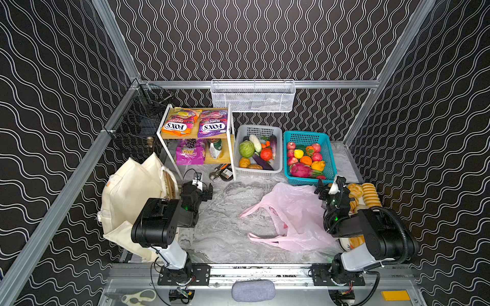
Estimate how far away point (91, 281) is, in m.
0.68
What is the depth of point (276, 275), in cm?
77.1
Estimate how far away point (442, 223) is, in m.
0.63
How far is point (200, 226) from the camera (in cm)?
88.7
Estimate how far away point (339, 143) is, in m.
1.23
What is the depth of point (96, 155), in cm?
65.0
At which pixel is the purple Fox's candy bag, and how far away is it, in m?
(211, 122), 0.796 m
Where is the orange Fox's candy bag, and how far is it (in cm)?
(180, 123), 79.4 cm
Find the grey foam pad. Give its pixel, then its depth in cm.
(251, 290), 70.2 cm
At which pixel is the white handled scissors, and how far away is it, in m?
(149, 295), 0.714 m
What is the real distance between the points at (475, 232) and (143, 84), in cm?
134.1
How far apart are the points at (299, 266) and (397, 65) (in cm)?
98.6
